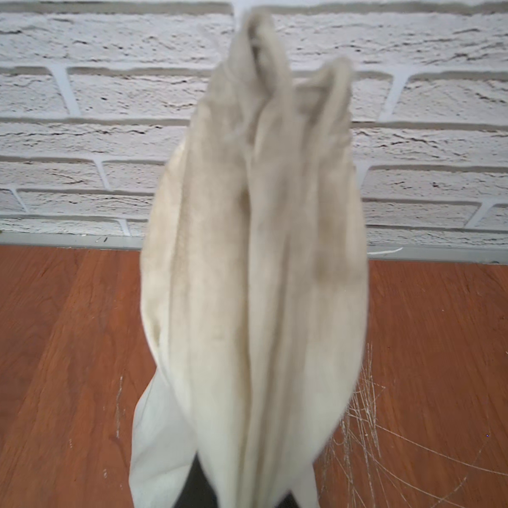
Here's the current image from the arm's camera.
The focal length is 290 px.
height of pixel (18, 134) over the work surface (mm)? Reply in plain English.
Its height is 143 mm.
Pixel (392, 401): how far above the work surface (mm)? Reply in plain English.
It's 0 mm up.
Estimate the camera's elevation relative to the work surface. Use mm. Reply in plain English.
It's 314 mm up.
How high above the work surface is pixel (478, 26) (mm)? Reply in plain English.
It's 237 mm up.
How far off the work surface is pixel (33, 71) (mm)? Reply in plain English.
Its height is 205 mm.
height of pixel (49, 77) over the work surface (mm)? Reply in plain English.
Its height is 200 mm.
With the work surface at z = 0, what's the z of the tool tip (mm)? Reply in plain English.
The tips are 208 mm up.
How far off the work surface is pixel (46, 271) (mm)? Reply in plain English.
Its height is 0 mm.
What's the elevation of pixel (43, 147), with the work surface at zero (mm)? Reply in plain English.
It's 127 mm up.
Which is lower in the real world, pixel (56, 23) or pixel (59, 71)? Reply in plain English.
It's pixel (59, 71).
